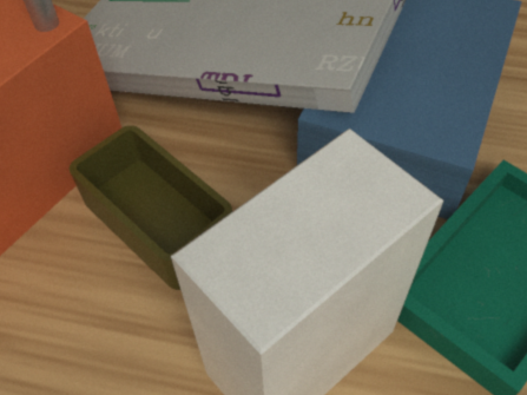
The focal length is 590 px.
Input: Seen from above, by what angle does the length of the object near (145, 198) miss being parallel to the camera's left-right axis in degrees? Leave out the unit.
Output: 45
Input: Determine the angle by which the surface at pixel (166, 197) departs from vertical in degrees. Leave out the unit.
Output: 90
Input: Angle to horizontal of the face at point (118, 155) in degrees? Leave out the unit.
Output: 90
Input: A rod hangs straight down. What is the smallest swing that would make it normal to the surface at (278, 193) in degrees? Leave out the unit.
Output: 0
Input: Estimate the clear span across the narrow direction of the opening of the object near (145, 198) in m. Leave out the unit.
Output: 0.03
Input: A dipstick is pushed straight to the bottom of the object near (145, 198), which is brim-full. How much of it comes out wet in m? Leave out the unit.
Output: 0.02
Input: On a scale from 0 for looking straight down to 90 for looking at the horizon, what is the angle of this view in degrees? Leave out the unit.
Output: 36
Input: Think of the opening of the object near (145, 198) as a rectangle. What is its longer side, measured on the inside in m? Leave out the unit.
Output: 0.06
